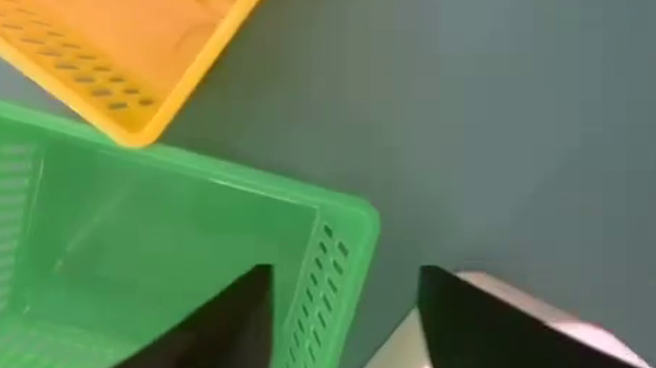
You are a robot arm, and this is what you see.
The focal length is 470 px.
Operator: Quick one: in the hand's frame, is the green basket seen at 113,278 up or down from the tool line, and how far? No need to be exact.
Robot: down 55 millimetres
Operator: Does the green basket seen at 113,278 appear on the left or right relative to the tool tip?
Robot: left
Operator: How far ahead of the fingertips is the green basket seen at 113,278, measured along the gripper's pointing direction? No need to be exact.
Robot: roughly 100 millimetres
